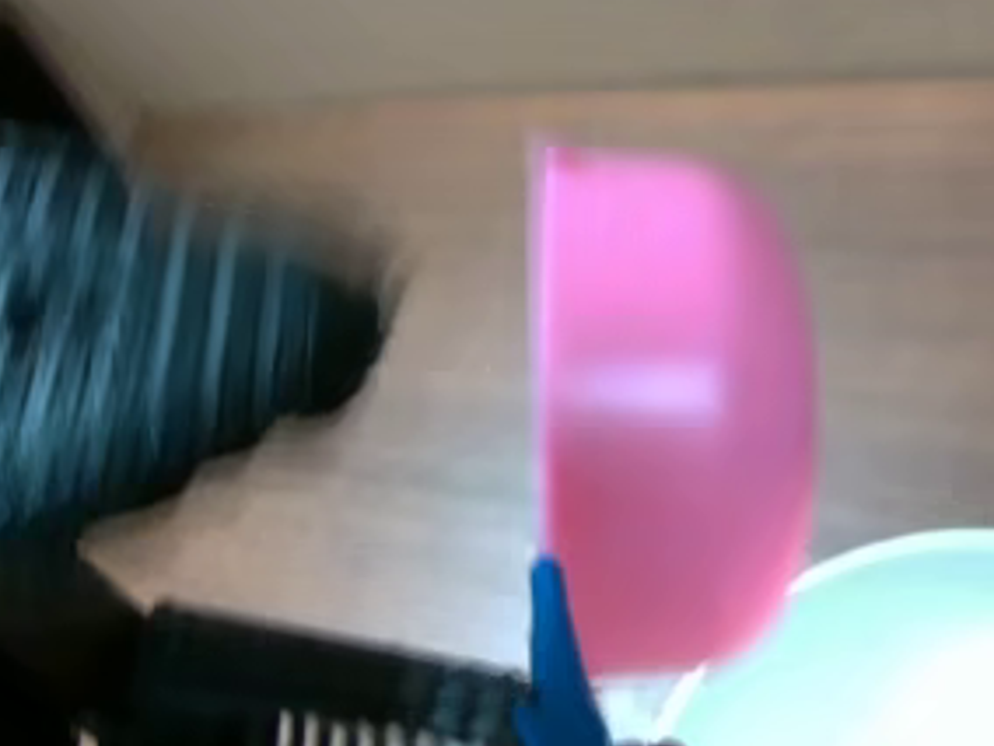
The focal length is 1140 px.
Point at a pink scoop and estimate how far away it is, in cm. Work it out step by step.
Position in the image: (666, 292)
Edge pixels: (667, 155), (683, 666)
Apparent size = sqrt((683 - 667)^2 + (666 - 155)^2) = 511 px
Physical size ≈ 6.0 cm
Depth = focal length * physical size / apparent size = 1140 * 6.0 / 511 = 13.4 cm
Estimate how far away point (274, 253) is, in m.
0.084
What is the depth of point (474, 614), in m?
0.489
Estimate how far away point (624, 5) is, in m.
0.563
